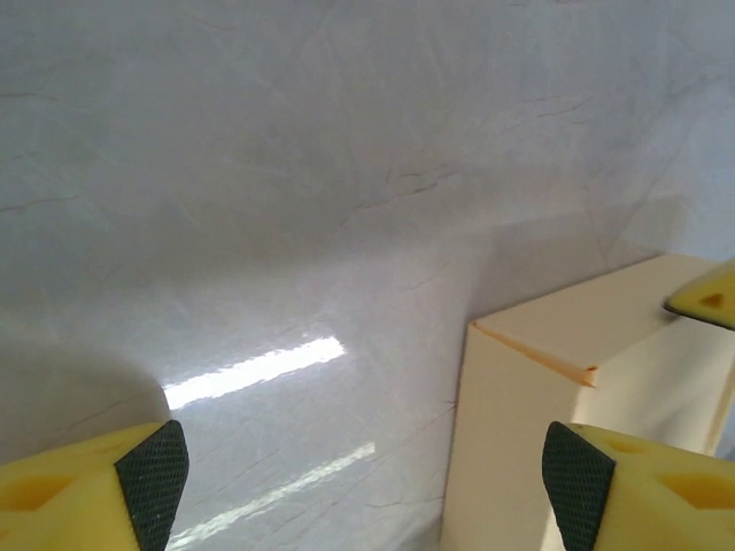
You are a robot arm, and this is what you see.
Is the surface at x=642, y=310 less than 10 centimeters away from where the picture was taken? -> no
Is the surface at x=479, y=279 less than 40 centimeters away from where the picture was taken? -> yes
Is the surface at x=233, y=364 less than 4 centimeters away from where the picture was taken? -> no
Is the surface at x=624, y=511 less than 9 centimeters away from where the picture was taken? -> yes
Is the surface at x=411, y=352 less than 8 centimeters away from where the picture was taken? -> no
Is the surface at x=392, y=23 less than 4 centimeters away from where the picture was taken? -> no
